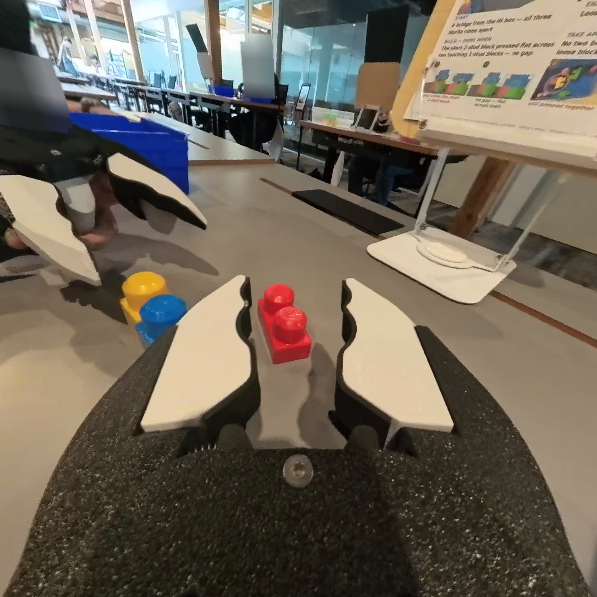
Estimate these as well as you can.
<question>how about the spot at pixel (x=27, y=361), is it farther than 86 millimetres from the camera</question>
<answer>yes</answer>
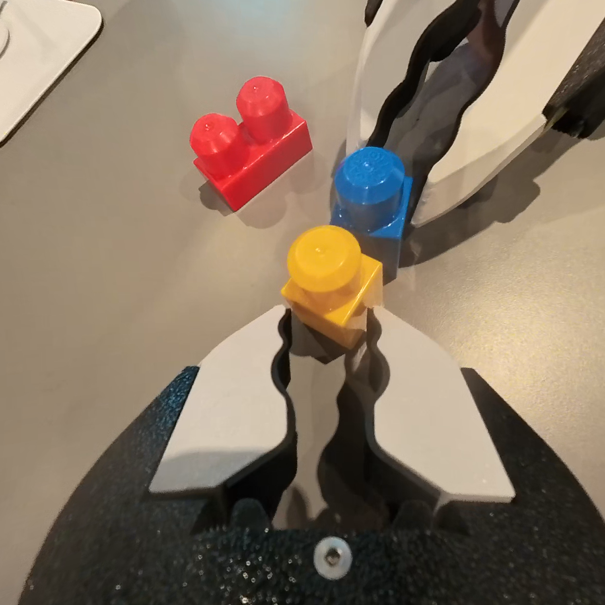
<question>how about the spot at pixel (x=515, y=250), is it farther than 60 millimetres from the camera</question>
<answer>yes</answer>
